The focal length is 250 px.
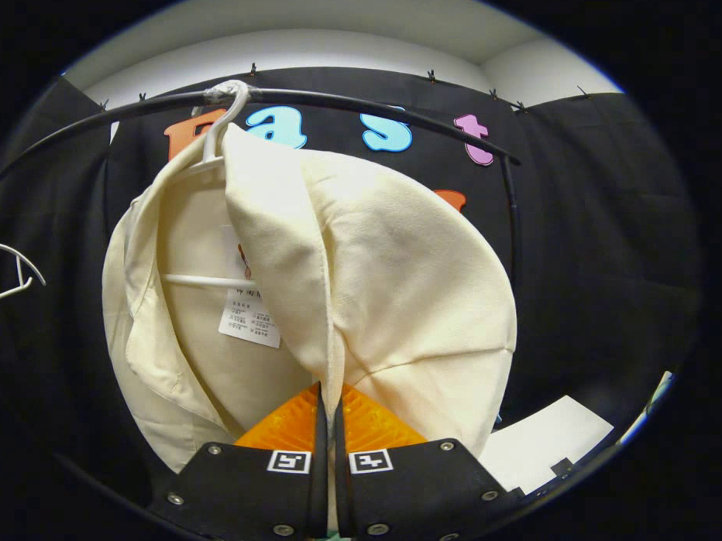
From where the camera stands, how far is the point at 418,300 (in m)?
0.126

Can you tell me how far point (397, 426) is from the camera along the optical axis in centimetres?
8.8

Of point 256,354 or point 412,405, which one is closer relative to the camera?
point 412,405

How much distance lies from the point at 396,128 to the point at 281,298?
91.7 centimetres

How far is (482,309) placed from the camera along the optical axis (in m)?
0.121

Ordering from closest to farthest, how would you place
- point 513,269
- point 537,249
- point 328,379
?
1. point 328,379
2. point 513,269
3. point 537,249

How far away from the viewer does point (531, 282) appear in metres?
0.958

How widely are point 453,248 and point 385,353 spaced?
7.3cm

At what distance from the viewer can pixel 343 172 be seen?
12.4 centimetres

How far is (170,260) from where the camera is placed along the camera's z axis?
0.148 meters

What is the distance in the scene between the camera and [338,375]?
112 mm

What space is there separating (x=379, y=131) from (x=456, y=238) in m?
0.842

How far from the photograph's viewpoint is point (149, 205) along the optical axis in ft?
0.390

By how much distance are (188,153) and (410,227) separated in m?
0.160

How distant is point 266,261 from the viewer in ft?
0.324

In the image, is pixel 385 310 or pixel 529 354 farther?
pixel 529 354

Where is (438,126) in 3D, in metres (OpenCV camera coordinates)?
(0.103, -0.202, 0.246)

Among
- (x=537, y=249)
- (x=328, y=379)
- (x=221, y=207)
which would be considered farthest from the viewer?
(x=537, y=249)

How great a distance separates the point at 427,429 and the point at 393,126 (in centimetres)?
96.4

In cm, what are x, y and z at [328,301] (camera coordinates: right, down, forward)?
(-1.4, 1.5, 10.2)

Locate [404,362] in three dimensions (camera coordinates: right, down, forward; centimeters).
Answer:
(2.5, 5.7, 12.6)

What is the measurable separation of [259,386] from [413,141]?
0.940 meters
